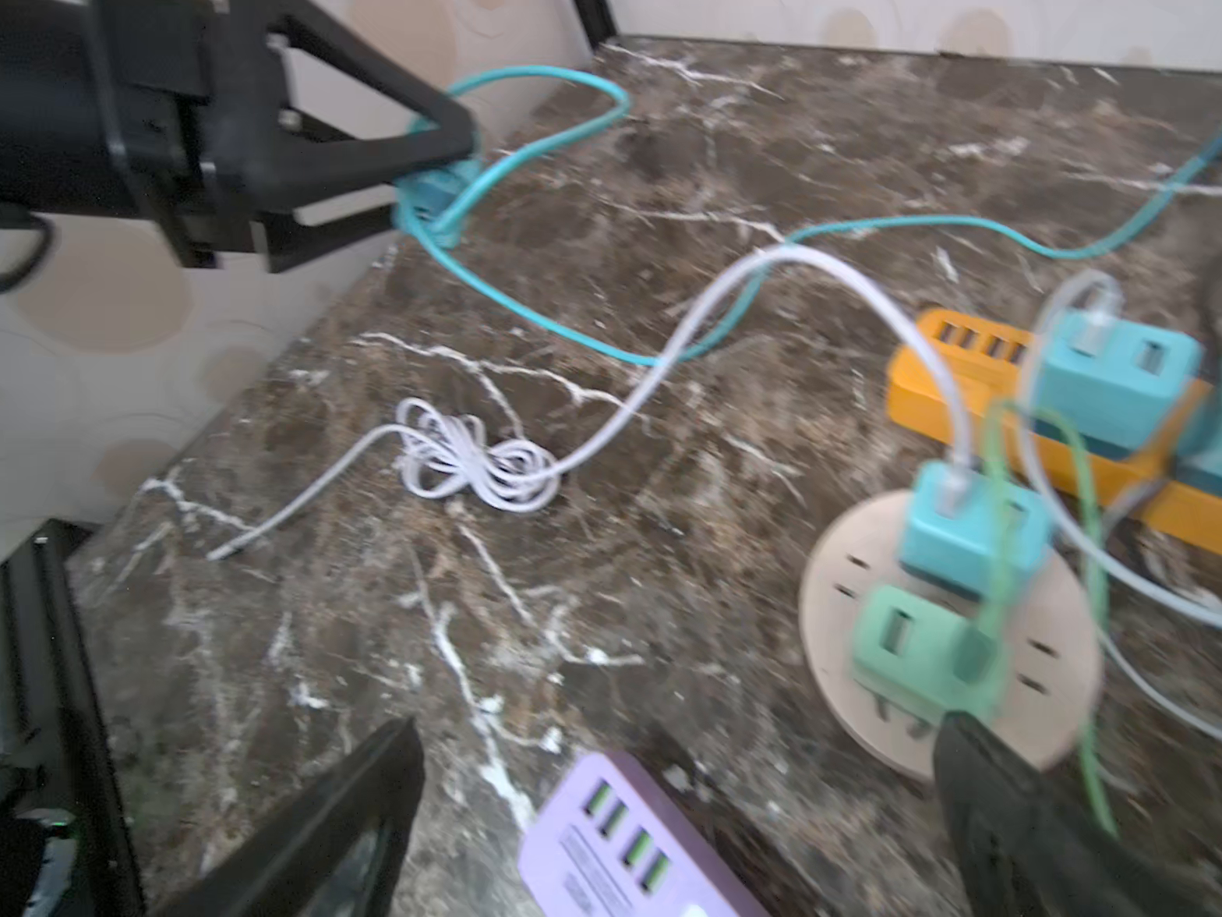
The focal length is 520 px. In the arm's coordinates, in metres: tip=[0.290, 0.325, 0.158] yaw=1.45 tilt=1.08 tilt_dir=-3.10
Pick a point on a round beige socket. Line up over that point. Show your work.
Round beige socket: at (845, 596)
Spot straight below the gripper: (780, 781)
Gap right in the picture ≈ 0.036 m
Gap up in the picture ≈ 0.058 m
Picture right, in the arm's axes = (cos(yaw), sin(yaw)) = (cos(1.45), sin(1.45)) = (0.121, 0.993)
Picture up, in the arm's axes = (-sin(yaw), cos(yaw)) = (-0.993, 0.121)
Move = gap right × picture right + gap up × picture up = 0.036 × (0.121, 0.993) + 0.058 × (-0.993, 0.121) = (-0.053, 0.043) m
Goal = tip + move = (0.290, 0.325) + (-0.053, 0.043) = (0.237, 0.368) m
Length of the move = √((-0.053)² + 0.043²) = 0.068 m
Lined up already (within 0.02 m)? 0.068 ≥ 0.02, so no
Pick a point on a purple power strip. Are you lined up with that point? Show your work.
Purple power strip: at (618, 841)
Spot straight below the gripper: (780, 781)
Gap right in the picture ≈ -0.057 m
Gap up in the picture ≈ -0.017 m
Picture right, in the arm's axes = (cos(yaw), sin(yaw)) = (cos(1.45), sin(1.45)) = (0.121, 0.993)
Picture up, in the arm's axes = (-sin(yaw), cos(yaw)) = (-0.993, 0.121)
Move = gap right × picture right + gap up × picture up = -0.057 × (0.121, 0.993) + (-0.017) × (-0.993, 0.121) = (0.010, -0.059) m
Goal = tip + move = (0.290, 0.325) + (0.010, -0.059) = (0.300, 0.266) m
Length of the move = √(0.010² + (-0.059)²) = 0.060 m
Lined up (within 0.02 m)? 0.060 ≥ 0.02, so no
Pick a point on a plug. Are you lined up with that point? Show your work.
Plug: at (432, 195)
Spot straight below the gripper: (780, 781)
Gap right in the picture ≈ -0.093 m
Gap up in the picture ≈ 0.179 m
Picture right, in the arm's axes = (cos(yaw), sin(yaw)) = (cos(1.45), sin(1.45)) = (0.121, 0.993)
Picture up, in the arm's axes = (-sin(yaw), cos(yaw)) = (-0.993, 0.121)
Move = gap right × picture right + gap up × picture up = -0.093 × (0.121, 0.993) + 0.179 × (-0.993, 0.121) = (-0.189, -0.071) m
Goal = tip + move = (0.290, 0.325) + (-0.189, -0.071) = (0.101, 0.254) m
Length of the move = √((-0.189)² + (-0.071)²) = 0.202 m
Lined up (within 0.02 m)? 0.202 ≥ 0.02, so no
